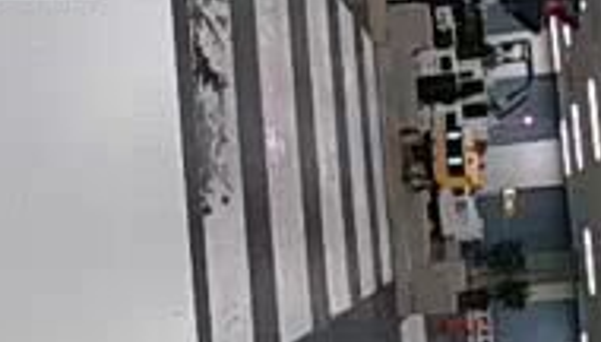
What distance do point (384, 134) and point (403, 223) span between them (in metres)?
0.996

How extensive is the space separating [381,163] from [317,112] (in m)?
2.210

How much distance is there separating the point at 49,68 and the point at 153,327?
211 mm

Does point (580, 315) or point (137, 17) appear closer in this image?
point (137, 17)

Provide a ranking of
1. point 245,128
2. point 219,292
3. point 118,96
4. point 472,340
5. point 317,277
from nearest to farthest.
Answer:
point 118,96
point 219,292
point 245,128
point 317,277
point 472,340

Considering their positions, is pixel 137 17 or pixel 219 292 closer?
pixel 137 17

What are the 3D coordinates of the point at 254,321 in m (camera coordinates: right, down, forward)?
(-0.184, 0.624, 2.853)

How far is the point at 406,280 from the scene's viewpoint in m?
6.707

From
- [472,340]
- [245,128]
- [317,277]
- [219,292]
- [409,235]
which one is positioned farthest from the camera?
[472,340]

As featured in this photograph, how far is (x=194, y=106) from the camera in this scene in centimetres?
248.8

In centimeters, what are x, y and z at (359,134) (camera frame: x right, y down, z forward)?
(46.9, -28.3, 540.7)

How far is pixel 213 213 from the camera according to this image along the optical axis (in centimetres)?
256.0

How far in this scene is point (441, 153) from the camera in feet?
22.971

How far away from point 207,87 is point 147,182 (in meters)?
2.097

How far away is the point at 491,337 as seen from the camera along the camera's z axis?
10562 millimetres

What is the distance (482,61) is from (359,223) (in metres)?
5.279

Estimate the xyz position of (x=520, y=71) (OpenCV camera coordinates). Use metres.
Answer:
(3.250, -1.470, 9.942)

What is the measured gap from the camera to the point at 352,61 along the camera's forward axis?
213.12 inches

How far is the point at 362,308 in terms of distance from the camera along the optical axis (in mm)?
4917

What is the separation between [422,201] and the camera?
804.7 cm

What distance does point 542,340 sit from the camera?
404.83 inches

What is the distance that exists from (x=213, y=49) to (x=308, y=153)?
51.21 inches

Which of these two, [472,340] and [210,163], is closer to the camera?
[210,163]
